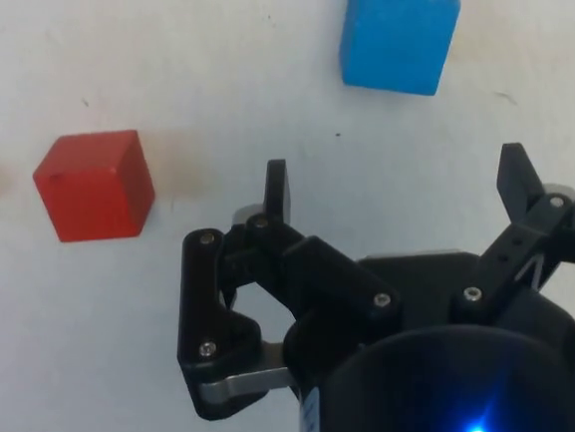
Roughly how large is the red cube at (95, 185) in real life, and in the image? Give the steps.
Real size ≈ 6.8 cm
Edge pixels: (39, 191), (150, 181)
Apparent size = sqrt((150 - 39)^2 + (191 - 181)^2) = 111 px
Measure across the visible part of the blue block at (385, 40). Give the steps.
Real size ≈ 5.5 cm
Edge pixels: (343, 35), (448, 48)
Apparent size = sqrt((448 - 343)^2 + (48 - 35)^2) = 106 px
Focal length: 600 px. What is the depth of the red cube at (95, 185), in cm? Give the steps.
Depth = focal length * real size / apparent size = 600 * 6.8 / 111 = 36.8 cm
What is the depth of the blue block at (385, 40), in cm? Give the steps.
Depth = focal length * real size / apparent size = 600 * 5.5 / 106 = 31.1 cm
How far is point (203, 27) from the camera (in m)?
0.347
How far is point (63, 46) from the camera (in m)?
0.353
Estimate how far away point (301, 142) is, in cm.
39.2
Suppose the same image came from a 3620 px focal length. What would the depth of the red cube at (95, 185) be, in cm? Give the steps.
Depth = focal length * real size / apparent size = 3620 * 6.8 / 111 = 221.8 cm
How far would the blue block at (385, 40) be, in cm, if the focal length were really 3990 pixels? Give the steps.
Depth = focal length * real size / apparent size = 3990 * 5.5 / 106 = 207.0 cm
